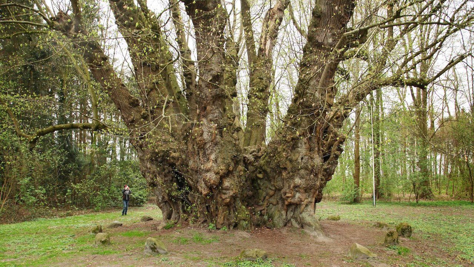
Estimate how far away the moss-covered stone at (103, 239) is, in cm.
685.5
